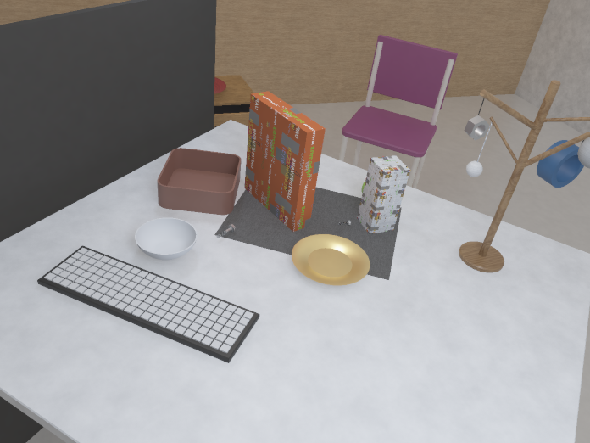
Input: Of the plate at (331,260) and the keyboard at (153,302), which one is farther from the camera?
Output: The plate lies farther out.
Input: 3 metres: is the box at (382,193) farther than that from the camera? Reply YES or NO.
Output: NO.
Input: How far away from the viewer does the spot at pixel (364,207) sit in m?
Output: The depth is 1.32 metres.
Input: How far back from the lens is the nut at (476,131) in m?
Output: 1.00 metres from the camera.
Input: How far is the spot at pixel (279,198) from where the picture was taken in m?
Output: Looks like 1.30 metres.
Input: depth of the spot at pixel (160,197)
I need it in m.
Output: Maybe 1.30 metres.
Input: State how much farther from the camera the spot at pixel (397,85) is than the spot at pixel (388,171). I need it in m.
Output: 1.56 metres behind.
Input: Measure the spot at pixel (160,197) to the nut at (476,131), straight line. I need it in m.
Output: Straight line: 0.76 metres.
